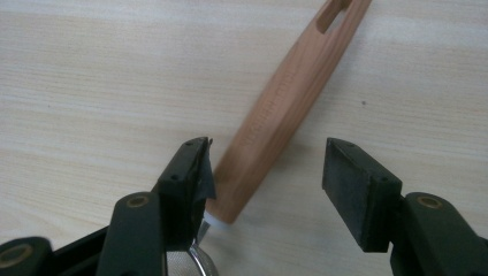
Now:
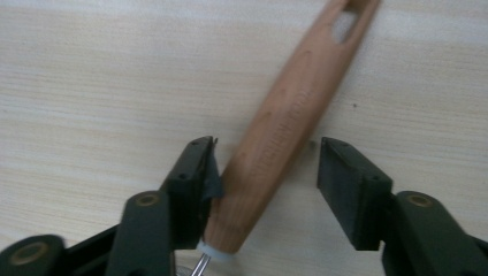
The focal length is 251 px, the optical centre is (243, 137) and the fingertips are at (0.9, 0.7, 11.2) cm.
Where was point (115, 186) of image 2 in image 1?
[143, 175]
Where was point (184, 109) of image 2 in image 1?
[207, 106]
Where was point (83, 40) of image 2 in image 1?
[120, 44]
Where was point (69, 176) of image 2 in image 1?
[102, 165]
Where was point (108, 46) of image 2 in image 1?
[142, 49]
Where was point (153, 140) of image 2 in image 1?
[179, 133]
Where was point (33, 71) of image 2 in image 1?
[76, 71]
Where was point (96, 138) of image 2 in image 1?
[127, 131]
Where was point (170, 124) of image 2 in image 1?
[196, 119]
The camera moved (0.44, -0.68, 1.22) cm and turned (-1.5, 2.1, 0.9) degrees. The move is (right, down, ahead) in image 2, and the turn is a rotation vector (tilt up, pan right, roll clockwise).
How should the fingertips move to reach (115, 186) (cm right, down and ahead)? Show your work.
Match in image 1: (143, 175)
Lens distortion: small
Corrected for the turn = (143, 175) rotated by (1.5, -2.1, -0.9) degrees = (133, 170)
Shift in x = 133 - 115 = 18 px
Pixels from centre = 133 - 243 = -110 px
Depth = (focal length * move right - pixels from centre * move ahead) / shift = (251 * 0.44 - (-110) * 1.22) / 18 = (110.44 - (-134.2)) / 18 = 244.64 / 18 = 13.6 cm
Right of the camera = (x - centre x) * depth / focal length = (115 - 243) * 13.6 / 251 = -6.9 cm
Down from the camera = (y - centre y) * depth / focal length = (186 - 137) * 13.6 / 251 = 2.7 cm
From the fingertips = (right, down, depth) - fingertips = (-6.9, 2.7, 13.6) - (0.9, 0.7, 11.2) = (-7.8, 2.0, 2.4) cm
If I closed now, would that point be between the fingertips? no
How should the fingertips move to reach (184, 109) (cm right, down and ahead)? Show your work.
Match in image 1: (207, 106)
Lens distortion: small
Corrected for the turn = (207, 106) rotated by (1.5, -2.1, -0.9) degrees = (197, 100)
Shift in x = 197 - 184 = 13 px
Pixels from centre = 197 - 243 = -46 px
Depth = (focal length * move right - pixels from centre * move ahead) / shift = (251 * 0.44 - (-46) * 1.22) / 13 = (110.44 - (-56.12)) / 13 = 166.56 / 13 = 12.8 cm
Right of the camera = (x - centre x) * depth / focal length = (184 - 243) * 12.8 / 251 = -3.0 cm
Down from the camera = (y - centre y) * depth / focal length = (109 - 137) * 12.8 / 251 = -1.4 cm
From the fingertips = (right, down, depth) - fingertips = (-3.0, -1.4, 12.8) - (0.9, 0.7, 11.2) = (-3.9, -2.1, 1.6) cm
If I closed now, would that point be between the fingertips? no
